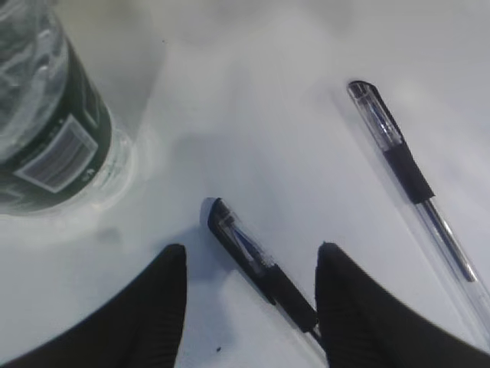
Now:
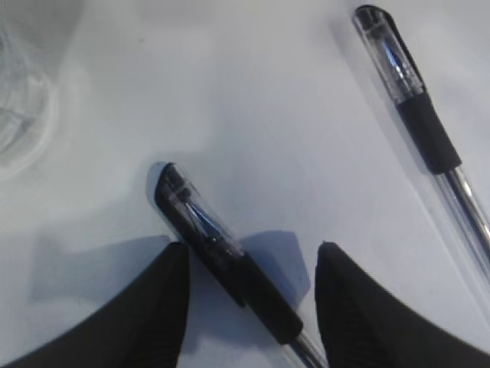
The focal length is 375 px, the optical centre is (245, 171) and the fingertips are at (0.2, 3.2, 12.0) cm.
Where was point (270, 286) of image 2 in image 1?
[294, 289]
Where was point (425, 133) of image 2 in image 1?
[405, 173]
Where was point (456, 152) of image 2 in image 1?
[429, 187]
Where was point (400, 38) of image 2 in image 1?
[383, 104]
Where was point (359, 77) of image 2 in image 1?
[353, 131]
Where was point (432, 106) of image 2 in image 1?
[409, 154]
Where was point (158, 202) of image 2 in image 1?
[211, 227]
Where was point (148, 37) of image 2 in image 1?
[200, 105]
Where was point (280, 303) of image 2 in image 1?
[302, 302]
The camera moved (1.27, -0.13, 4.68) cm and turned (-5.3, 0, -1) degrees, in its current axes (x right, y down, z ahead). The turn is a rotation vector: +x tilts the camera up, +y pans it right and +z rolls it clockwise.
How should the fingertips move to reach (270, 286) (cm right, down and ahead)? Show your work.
In image 1: (294, 289)
Lens distortion: small
Corrected for the turn = (294, 289) rotated by (5.3, 0, 1) degrees = (291, 253)
Parallax in y = 253 − 286 = -33 px
Pixels from centre = 253 − 171 = 82 px
Depth = (focal length × move down − pixels from centre × move ahead) ÷ parallax = (375 × (-0.13) − 82 × 4.68) ÷ (-33) = (-48.75 − 383.76) ÷ (-33) = -432.51 ÷ (-33) = 13.1 cm
Right of the camera = (x − centre x) × depth ÷ focal length = (270 − 245) × 13.1 ÷ 375 = 0.9 cm
Down from the camera = (y − centre y) × depth ÷ focal length = (286 − 171) × 13.1 ÷ 375 = 4.0 cm
Offset = (right, down, depth) − fingertips = (0.9, 4.0, 13.1) − (0.2, 3.2, 12.0) = (0.7, 0.8, 1.1) cm
Between the fingers? maybe
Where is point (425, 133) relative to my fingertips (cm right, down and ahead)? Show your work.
In image 1: (405, 173)
Lens distortion: small
Corrected for the turn = (405, 173) rotated by (5.3, 0, 1) degrees = (406, 141)
Parallax in x = 406 − 425 = -19 px
Pixels from centre = 406 − 245 = 161 px
Depth = (focal length × move right − pixels from centre × move ahead) ÷ parallax = (375 × 1.27 − 161 × 4.68) ÷ (-19) = (476.25 − 753.48) ÷ (-19) = -277.23 ÷ (-19) = 14.6 cm
Right of the camera = (x − centre x) × depth ÷ focal length = (425 − 245) × 14.6 ÷ 375 = 7.0 cm
Down from the camera = (y − centre y) × depth ÷ focal length = (133 − 171) × 14.6 ÷ 375 = -1.5 cm
Offset = (right, down, depth) − fingertips = (7.0, -1.5, 14.6) − (0.2, 3.2, 12.0) = (6.8, -4.7, 2.6) cm
Between the fingers? no
